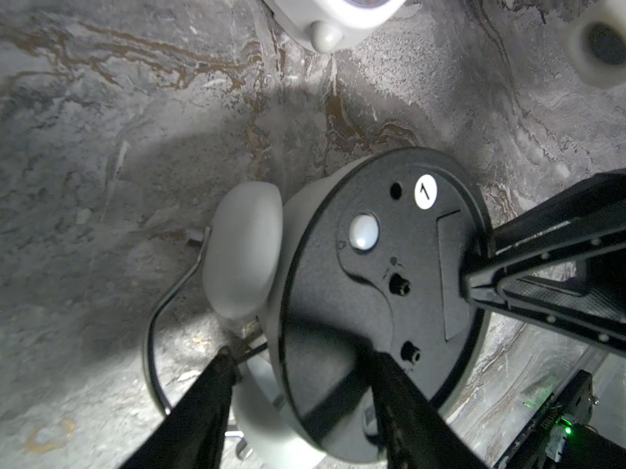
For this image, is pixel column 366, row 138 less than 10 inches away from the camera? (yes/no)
yes
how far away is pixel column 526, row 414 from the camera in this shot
305 millimeters
